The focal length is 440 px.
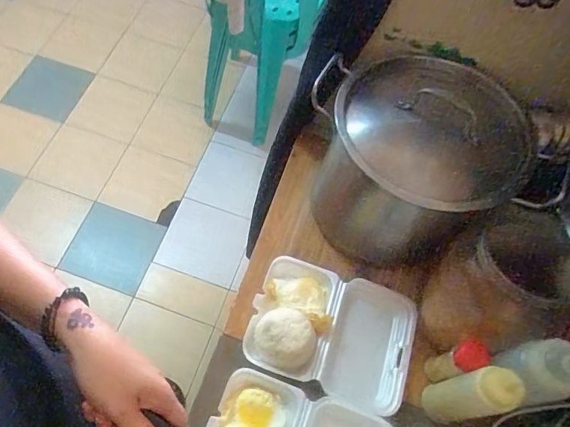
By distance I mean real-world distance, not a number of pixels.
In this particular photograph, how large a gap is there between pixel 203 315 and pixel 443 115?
46.11 inches

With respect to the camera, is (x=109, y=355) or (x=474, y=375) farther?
(x=474, y=375)

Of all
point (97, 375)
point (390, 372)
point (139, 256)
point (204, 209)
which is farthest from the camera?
point (204, 209)

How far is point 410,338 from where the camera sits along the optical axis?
640mm

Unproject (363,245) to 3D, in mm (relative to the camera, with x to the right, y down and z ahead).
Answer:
(118, 54, 719)

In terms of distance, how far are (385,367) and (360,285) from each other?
0.398 ft

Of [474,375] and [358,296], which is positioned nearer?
[474,375]

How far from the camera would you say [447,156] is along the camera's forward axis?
0.63 metres

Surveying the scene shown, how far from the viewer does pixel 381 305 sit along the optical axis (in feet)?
2.17

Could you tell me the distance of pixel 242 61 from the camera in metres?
2.30

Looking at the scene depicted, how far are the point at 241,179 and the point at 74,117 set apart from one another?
896mm

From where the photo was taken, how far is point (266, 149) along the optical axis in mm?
1986

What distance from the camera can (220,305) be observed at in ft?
5.14

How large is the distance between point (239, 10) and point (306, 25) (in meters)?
0.25

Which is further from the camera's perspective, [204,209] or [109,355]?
[204,209]

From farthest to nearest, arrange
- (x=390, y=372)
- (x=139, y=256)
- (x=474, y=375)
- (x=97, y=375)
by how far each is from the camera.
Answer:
(x=139, y=256), (x=390, y=372), (x=474, y=375), (x=97, y=375)

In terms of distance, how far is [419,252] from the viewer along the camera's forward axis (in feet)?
2.27

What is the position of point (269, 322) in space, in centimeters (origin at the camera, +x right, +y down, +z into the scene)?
(-2.2, 14.9, 59.3)

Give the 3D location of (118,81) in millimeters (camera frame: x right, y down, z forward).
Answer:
(-840, -650, 2218)

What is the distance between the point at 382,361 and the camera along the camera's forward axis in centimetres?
63.8

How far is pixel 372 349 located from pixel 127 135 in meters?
1.68

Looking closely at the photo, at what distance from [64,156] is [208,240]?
778mm

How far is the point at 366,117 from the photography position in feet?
2.14
